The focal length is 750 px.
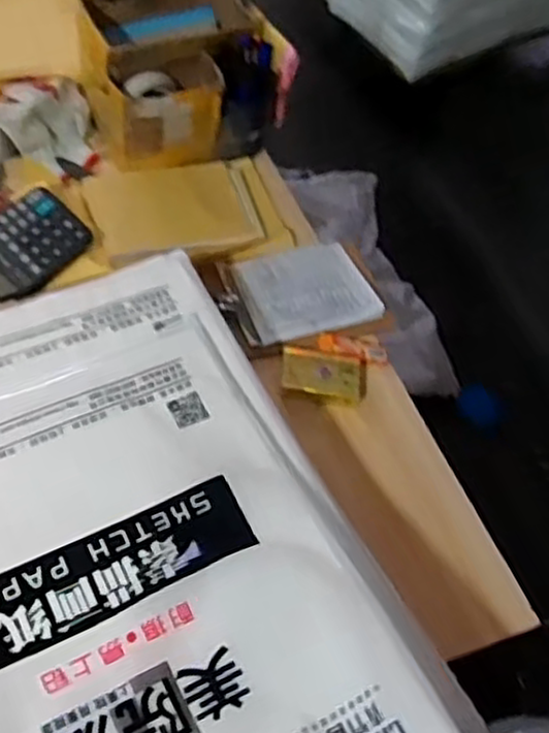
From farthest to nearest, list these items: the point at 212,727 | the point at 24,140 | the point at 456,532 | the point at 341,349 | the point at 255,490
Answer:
the point at 24,140 > the point at 341,349 > the point at 456,532 > the point at 255,490 > the point at 212,727

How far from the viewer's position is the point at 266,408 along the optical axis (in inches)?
28.79

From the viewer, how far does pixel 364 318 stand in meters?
0.92

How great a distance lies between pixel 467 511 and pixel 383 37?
1.83 metres

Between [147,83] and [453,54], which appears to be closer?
[147,83]

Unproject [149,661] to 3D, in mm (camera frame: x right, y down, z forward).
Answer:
(-98, 230, 577)

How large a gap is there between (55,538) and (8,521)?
1.68 inches

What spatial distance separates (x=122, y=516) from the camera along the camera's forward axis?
0.64 metres

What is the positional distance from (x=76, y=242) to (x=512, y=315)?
1.69 m

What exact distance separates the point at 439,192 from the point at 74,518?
2.04 meters

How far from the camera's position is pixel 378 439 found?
2.751ft

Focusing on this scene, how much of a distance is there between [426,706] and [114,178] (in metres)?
0.74

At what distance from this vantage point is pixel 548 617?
1.67 metres

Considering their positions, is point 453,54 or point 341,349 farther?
point 453,54

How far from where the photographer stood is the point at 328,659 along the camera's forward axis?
22.87 inches

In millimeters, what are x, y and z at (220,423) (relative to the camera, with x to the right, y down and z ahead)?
(-52, 54, 708)

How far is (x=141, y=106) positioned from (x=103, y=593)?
599 millimetres

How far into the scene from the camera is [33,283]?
0.86m

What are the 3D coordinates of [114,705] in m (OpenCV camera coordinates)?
(-0.121, 0.256, 0.553)

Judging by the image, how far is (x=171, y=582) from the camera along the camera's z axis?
2.020 feet

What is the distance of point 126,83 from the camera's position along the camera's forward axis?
960mm

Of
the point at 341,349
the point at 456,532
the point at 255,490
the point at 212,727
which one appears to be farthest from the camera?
the point at 341,349

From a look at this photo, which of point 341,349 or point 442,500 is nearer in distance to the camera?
point 442,500
